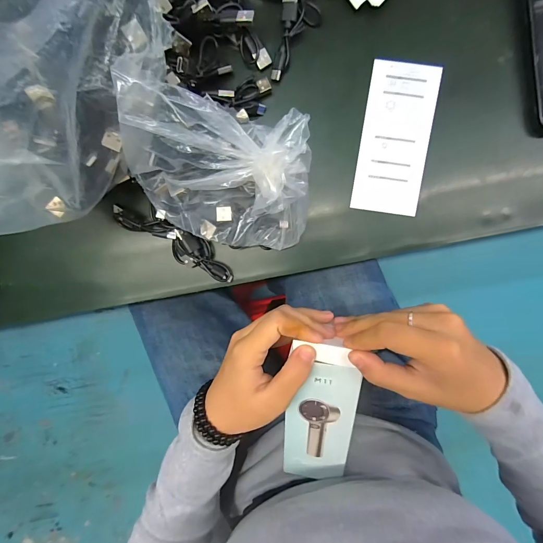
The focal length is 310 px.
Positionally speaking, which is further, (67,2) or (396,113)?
(396,113)

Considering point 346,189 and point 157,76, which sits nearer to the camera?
point 157,76

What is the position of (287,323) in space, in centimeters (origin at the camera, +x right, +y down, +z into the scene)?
(1.2, 3.9, 23.0)

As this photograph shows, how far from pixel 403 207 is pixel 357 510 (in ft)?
0.773

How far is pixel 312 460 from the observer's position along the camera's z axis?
304 mm

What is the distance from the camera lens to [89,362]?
108.7 centimetres

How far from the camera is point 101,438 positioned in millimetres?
1122

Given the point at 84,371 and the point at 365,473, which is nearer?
the point at 365,473

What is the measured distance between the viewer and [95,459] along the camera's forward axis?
1.133 meters

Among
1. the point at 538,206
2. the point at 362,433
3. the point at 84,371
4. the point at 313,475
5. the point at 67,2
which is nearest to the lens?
the point at 67,2

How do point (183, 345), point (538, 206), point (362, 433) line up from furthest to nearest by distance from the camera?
point (183, 345) → point (362, 433) → point (538, 206)

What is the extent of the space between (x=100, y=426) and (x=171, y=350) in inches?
35.40

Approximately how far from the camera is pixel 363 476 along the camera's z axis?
1.045 ft

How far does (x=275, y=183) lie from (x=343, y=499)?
241mm

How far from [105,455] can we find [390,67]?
1.411 metres

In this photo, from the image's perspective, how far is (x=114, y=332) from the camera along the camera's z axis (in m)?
1.084

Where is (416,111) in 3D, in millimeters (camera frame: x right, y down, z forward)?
(119, -132, 257)

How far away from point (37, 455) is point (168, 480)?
123.4cm

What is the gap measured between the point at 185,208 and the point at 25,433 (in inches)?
52.72

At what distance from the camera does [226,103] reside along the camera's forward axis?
23.9 centimetres

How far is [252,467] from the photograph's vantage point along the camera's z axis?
36.1 centimetres

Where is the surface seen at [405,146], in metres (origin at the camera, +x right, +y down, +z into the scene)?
(0.112, -0.104, 0.261)

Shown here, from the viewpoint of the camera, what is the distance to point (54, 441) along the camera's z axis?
3.684ft
